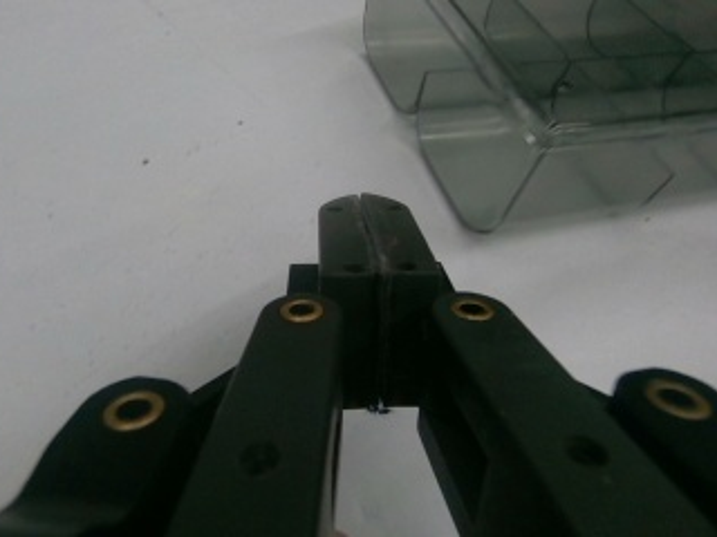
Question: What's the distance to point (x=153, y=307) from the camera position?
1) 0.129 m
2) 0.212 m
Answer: 1

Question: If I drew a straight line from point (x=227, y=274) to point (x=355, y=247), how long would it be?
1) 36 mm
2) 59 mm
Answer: 2

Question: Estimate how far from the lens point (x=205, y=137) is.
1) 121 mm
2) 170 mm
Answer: 2

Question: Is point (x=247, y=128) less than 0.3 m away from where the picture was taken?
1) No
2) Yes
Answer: 2

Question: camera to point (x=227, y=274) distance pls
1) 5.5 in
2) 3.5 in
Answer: 1

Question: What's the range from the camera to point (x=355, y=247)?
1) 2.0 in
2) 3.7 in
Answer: 2

